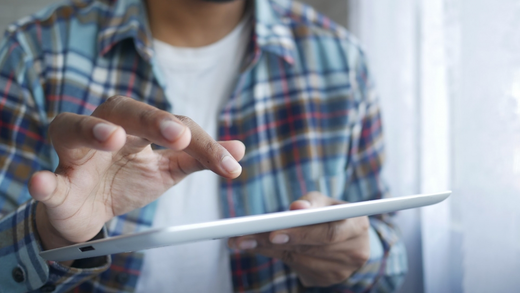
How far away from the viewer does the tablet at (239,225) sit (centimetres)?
It's roughly 25 centimetres from the lens.
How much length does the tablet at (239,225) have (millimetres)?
Maybe 230 millimetres.
